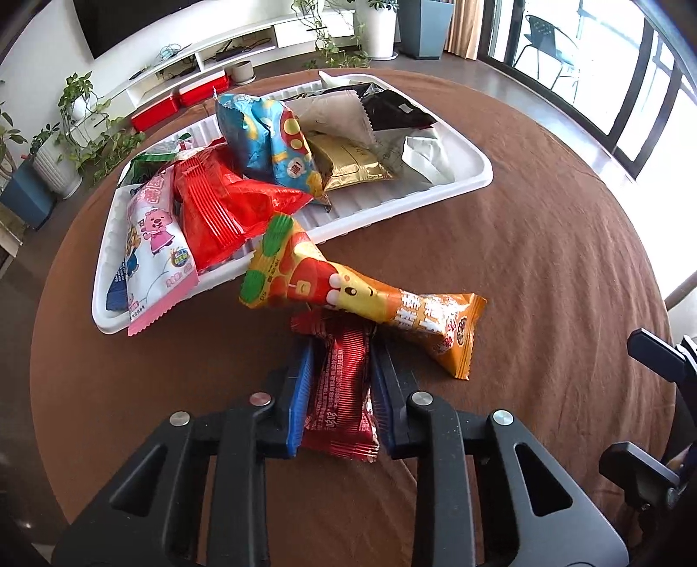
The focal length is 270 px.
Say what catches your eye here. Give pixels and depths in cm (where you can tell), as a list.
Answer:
- red bag [218, 205]
- pink packet [153, 244]
- dark red snack packet [340, 393]: 9.2 cm
- blue bag [270, 140]
- orange cartoon snack packet [362, 301]: 8.9 cm
- white tray [462, 183]

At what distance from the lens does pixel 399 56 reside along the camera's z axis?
1473 millimetres

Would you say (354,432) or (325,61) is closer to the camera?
(354,432)

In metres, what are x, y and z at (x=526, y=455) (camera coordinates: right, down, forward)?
(0.048, 0.045, 0.046)

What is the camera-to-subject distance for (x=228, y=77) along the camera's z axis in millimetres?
1286

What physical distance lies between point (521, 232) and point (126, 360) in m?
0.235

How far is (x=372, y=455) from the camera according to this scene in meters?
0.087

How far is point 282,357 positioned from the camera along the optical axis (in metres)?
0.113

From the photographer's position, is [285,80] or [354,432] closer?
[354,432]

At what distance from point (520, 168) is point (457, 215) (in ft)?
0.255

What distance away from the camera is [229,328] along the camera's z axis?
0.396 ft

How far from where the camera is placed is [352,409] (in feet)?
0.295

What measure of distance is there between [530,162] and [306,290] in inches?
7.50

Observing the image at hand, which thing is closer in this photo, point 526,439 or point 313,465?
point 526,439

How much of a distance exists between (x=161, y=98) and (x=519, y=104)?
7.551ft

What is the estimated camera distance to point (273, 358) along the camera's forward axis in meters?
0.113

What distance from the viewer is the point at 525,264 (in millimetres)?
117

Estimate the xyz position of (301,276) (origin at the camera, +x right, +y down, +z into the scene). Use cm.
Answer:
(-1.3, -0.2, 8.9)
